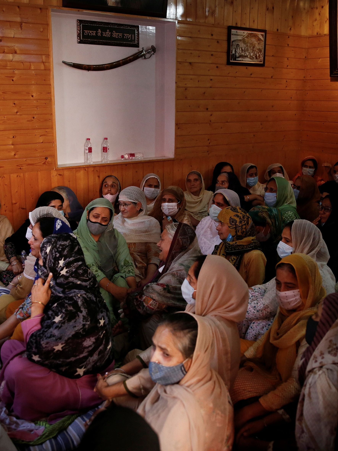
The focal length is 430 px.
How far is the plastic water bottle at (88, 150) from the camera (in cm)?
523.4
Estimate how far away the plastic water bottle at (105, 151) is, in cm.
537.1
